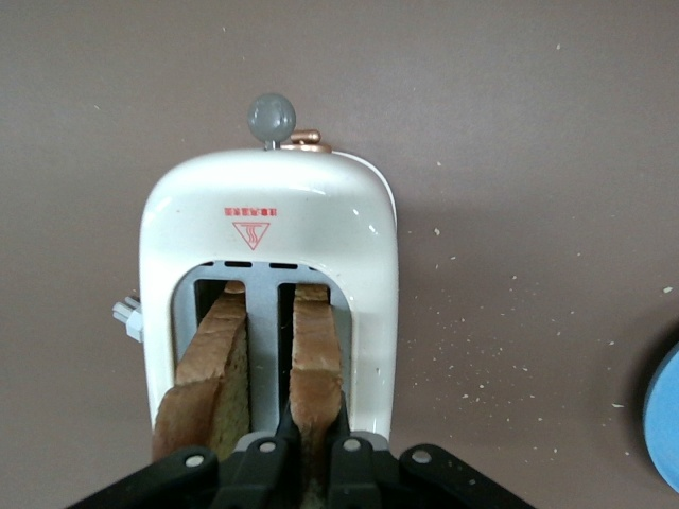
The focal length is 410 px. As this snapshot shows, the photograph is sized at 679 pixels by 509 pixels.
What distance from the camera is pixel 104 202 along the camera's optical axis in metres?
0.359

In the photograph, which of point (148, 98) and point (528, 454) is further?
point (528, 454)

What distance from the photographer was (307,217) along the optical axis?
0.184 m

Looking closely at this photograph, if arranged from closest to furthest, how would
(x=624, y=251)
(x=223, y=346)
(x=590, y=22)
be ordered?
(x=223, y=346)
(x=590, y=22)
(x=624, y=251)

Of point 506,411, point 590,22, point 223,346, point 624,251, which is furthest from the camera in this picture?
point 506,411

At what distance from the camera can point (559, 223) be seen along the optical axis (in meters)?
0.332

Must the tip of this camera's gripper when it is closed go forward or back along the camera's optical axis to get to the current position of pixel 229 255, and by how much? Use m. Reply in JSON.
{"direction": "forward", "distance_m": 0.026}

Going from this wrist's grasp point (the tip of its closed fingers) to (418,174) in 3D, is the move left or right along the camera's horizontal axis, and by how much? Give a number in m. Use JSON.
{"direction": "right", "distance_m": 0.071}

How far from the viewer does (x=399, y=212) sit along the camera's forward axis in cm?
34.1

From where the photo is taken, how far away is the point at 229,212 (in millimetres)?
185

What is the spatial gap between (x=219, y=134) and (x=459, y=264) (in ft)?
0.748

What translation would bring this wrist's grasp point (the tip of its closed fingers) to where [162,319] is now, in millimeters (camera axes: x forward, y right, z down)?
(37, -78, -33)

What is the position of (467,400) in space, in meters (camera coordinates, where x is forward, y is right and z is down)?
(0.373, 0.113, 0.129)

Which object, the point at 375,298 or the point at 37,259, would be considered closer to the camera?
the point at 375,298

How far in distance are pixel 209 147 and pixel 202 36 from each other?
0.086 metres

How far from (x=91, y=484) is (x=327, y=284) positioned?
0.414 m

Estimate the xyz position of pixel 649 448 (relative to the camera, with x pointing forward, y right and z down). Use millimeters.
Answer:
(342, 257, 158)

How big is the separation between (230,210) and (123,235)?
23.1 cm

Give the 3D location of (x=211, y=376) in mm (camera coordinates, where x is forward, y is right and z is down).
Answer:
(163, -52, 47)

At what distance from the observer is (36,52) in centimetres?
33.5

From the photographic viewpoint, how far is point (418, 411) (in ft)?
1.246

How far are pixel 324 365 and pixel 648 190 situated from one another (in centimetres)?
31.4

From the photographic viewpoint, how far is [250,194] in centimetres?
18.3

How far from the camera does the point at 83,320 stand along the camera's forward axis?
1.269 ft

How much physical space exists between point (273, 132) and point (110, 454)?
0.400 metres

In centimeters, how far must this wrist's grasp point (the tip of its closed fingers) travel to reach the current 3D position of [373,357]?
4.5

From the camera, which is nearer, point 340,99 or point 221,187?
point 221,187
